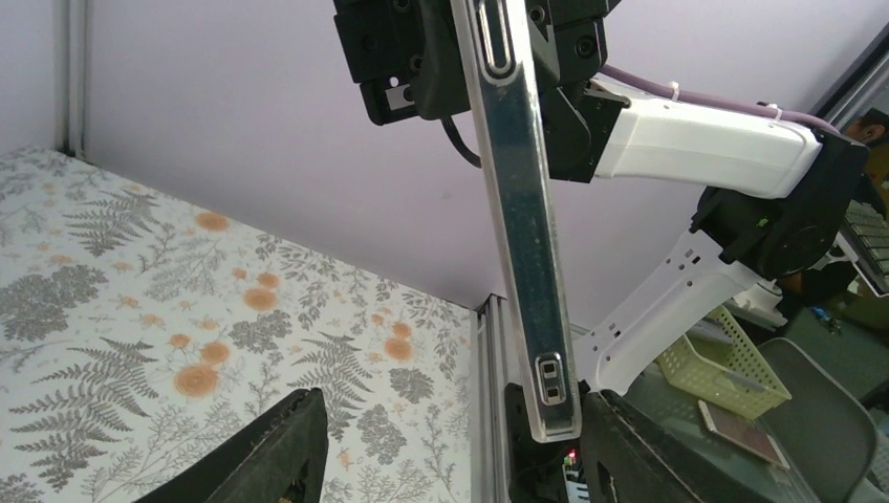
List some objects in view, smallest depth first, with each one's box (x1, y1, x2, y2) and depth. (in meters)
1. light green plastic basket: [656, 306, 792, 420], 0.801 m
2. dark gray chair: [759, 338, 889, 502], 0.806 m

